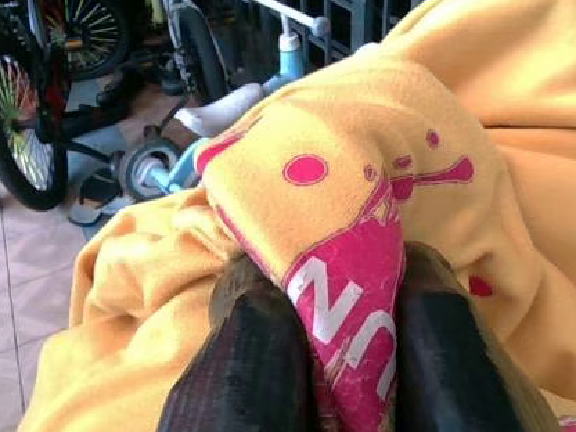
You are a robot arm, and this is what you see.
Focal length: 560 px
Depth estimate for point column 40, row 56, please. About 1413 millimeters
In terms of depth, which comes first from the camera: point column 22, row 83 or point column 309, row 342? Point column 309, row 342
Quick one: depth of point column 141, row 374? About 104 millimeters
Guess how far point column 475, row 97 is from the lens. About 125 millimeters
